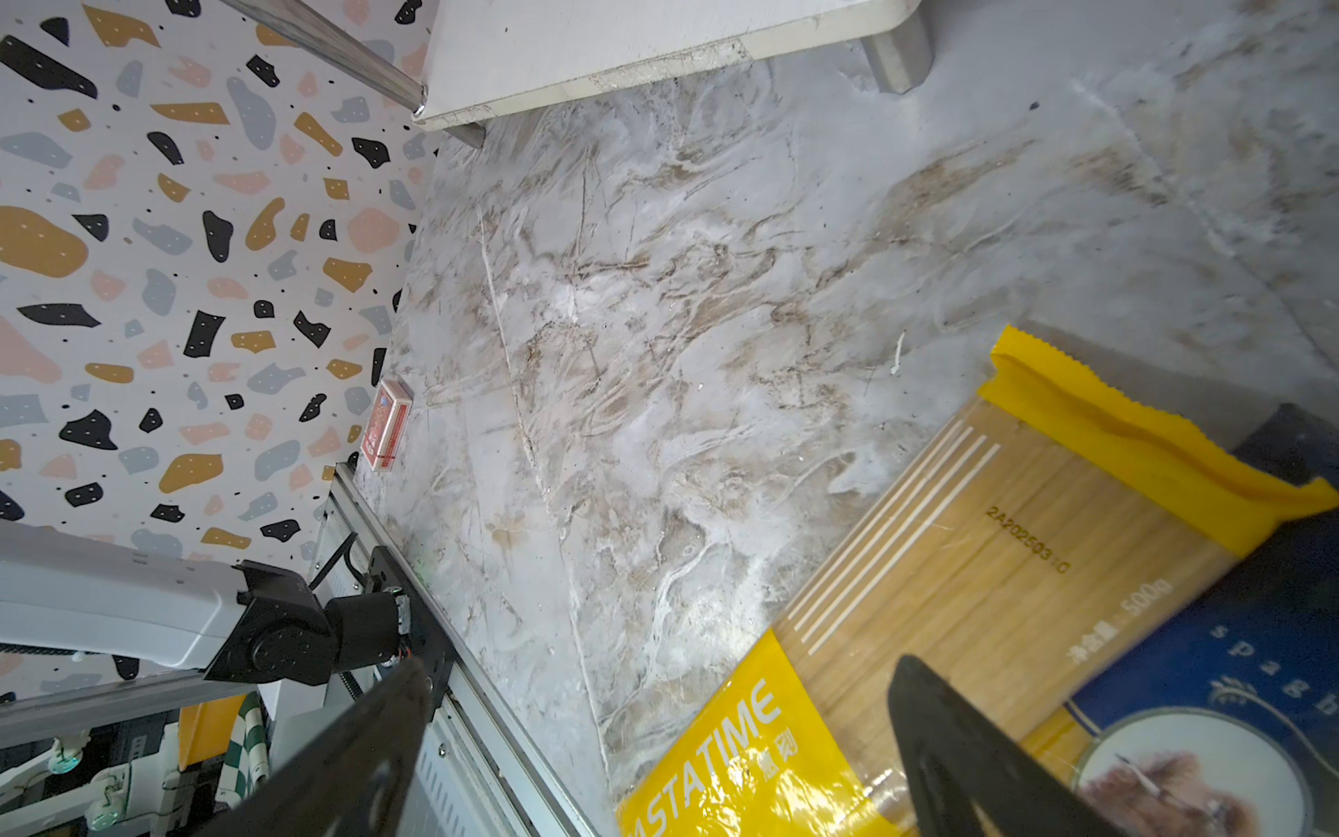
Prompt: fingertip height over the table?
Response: 153 mm

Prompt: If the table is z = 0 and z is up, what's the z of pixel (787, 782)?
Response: 31 mm

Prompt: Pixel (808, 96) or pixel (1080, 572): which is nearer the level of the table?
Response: pixel (808, 96)

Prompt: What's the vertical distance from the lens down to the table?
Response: 232 mm

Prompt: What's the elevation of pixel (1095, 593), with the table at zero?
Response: 32 mm

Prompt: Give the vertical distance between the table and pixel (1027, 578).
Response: 30 mm

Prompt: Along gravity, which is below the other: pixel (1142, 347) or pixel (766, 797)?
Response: pixel (1142, 347)

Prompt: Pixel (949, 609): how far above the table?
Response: 27 mm

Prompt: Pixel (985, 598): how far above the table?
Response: 29 mm

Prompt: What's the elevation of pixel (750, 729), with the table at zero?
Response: 26 mm

